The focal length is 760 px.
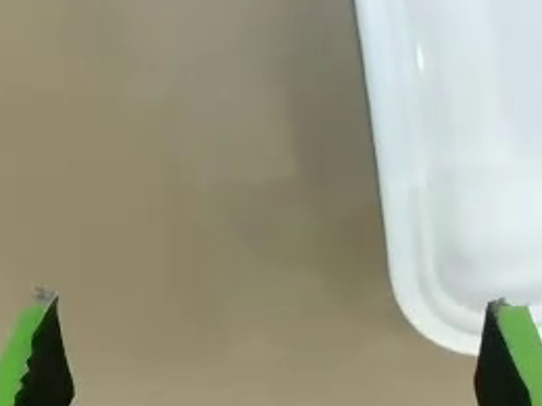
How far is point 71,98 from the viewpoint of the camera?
0.322 metres

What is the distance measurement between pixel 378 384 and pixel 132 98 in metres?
0.175

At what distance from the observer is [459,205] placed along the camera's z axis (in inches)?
12.53

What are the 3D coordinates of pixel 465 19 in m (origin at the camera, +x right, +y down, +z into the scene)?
(0.081, -0.074, 0.297)

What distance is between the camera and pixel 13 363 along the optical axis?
0.121 meters

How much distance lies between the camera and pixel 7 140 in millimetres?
329

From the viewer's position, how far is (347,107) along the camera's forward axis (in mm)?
317

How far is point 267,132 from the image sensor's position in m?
0.322

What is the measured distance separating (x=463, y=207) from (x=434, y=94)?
1.99 inches

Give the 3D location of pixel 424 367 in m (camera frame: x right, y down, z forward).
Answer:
(0.072, 0.079, 0.350)

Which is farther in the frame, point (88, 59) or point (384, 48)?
point (88, 59)

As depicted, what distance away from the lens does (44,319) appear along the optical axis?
0.135 meters

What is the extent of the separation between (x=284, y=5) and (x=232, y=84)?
0.131 feet

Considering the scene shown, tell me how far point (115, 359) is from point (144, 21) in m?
0.161

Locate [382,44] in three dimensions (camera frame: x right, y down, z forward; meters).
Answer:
(0.043, -0.060, 0.284)

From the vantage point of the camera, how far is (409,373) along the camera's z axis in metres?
0.351

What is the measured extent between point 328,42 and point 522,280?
0.443ft

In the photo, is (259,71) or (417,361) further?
(417,361)

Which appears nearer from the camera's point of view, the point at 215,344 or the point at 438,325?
the point at 438,325

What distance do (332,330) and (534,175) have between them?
11.4 cm

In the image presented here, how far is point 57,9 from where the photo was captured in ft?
1.020

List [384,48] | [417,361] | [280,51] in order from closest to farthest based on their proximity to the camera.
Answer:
1. [384,48]
2. [280,51]
3. [417,361]

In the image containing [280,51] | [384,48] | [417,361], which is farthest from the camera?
[417,361]
